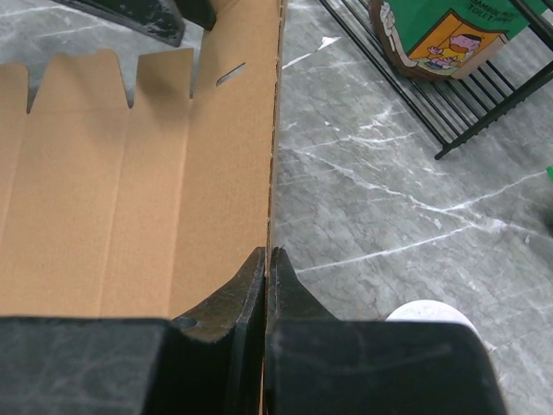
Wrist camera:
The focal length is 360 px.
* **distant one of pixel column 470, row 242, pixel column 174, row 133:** pixel column 470, row 242
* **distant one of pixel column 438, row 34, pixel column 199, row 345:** pixel column 438, row 34
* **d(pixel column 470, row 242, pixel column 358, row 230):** 10.1 cm
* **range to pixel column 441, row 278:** 30.1 cm
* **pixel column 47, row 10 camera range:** 33.8 cm
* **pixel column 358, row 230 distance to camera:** 30.6 cm
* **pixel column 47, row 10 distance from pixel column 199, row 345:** 40.9 cm
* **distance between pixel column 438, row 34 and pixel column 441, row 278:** 19.6 cm
